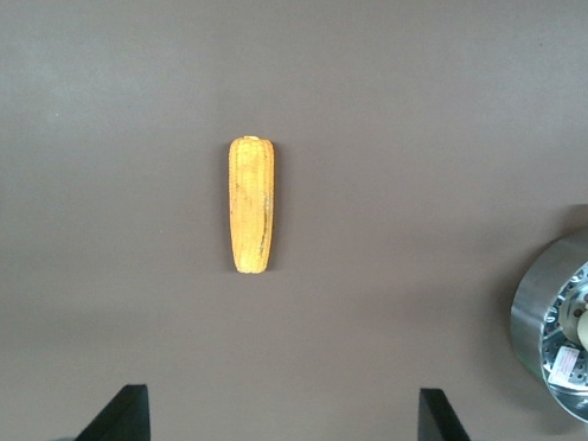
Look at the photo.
> Checking: how far is the surface at (379, 351) from my camera right now? Tell me briefly.
58.9 cm.
> How far is the surface at (379, 351) from the surface at (398, 270)? Tell me briefly.
I'd say 11.1 cm.
> what depth is the surface at (228, 197) at
Tell me briefly.
It's about 55.4 cm away.
